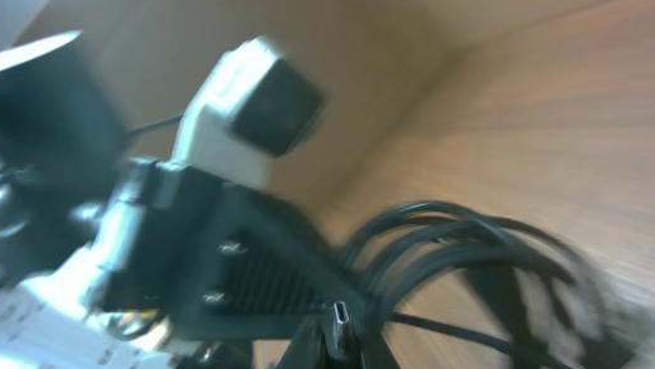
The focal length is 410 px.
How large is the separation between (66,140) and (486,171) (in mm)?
480

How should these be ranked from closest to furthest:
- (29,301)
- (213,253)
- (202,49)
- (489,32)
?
(213,253)
(29,301)
(489,32)
(202,49)

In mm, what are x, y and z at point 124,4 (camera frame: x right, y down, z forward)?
(-447, -397, 910)

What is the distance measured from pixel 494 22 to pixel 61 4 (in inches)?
36.09

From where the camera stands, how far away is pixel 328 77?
972mm

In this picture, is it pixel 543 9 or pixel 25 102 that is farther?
pixel 543 9

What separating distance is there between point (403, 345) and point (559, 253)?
19.0 centimetres

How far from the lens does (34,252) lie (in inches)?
9.50

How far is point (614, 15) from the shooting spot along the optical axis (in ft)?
1.782

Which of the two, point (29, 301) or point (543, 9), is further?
point (543, 9)

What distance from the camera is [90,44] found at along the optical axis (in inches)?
35.96

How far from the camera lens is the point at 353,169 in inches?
39.50

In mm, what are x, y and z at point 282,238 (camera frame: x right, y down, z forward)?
(-17, 21, 159)

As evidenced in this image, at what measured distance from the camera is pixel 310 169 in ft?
3.254

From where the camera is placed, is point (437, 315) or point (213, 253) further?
point (437, 315)

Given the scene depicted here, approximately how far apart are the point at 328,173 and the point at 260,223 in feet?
2.746

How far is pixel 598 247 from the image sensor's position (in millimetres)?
332

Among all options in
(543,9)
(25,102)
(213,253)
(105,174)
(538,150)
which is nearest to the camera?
(213,253)

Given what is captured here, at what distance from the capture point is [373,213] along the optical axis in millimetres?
740

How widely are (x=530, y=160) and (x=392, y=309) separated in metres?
0.413

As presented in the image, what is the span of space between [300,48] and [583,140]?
0.682m

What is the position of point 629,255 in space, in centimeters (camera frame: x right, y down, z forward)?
(23.5, 5.5, 30.6)

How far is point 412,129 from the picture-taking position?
86.8 cm
